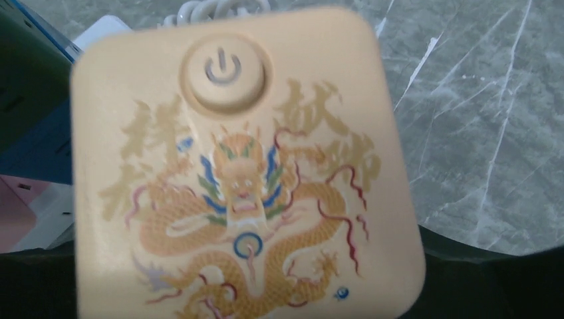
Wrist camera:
- Can you tell how far the spot at (x=453, y=29) is from the camera?
- 8.6 inches.
- Looking at this photo, what's the depth of the spot at (x=275, y=62)?
- Looks like 2.4 inches.
- Given 4 inches, is the spot at (x=423, y=58) nearer the camera than that? (yes/no)
- no
- From the camera's point of view, is the spot at (x=435, y=47) or the spot at (x=28, y=153) farther away?
- The spot at (x=435, y=47), by depth.
- How far from the camera would you say the spot at (x=321, y=64) is?
- 2.4 inches.
